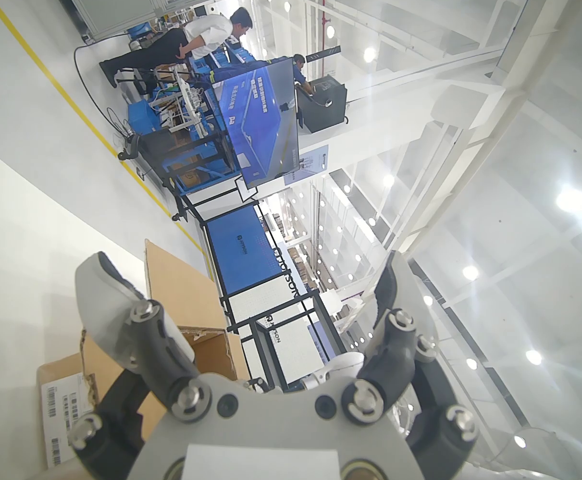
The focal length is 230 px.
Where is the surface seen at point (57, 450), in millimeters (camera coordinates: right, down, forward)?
(-256, 232, 202)

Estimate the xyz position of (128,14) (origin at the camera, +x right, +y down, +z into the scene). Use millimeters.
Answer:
(-1622, -2274, 2044)

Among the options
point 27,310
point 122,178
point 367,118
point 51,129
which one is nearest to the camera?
point 27,310

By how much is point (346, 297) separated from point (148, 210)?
6229mm

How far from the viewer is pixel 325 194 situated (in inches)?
266.15

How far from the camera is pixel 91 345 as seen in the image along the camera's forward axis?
23.5cm

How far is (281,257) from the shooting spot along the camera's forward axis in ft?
12.170

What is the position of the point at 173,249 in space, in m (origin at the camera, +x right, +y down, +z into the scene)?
(-1.310, 0.101, 2.488)

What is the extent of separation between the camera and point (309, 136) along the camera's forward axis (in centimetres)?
384.3

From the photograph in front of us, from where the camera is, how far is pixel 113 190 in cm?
173.5

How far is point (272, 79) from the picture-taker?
7.373 ft

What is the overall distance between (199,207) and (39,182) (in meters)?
2.826

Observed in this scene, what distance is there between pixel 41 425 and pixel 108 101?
9.979ft

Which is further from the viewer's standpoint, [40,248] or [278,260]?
[278,260]

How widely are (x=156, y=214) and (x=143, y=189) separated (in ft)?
0.923

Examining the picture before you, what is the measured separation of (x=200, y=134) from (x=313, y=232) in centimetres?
474.5

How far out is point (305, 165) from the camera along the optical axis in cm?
405.9

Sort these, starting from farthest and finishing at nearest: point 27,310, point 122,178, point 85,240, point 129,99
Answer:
point 129,99 > point 122,178 > point 85,240 > point 27,310

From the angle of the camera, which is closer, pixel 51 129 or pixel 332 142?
pixel 51 129

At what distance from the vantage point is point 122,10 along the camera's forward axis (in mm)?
2001

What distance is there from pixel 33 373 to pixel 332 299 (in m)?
7.292

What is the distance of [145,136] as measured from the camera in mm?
2248
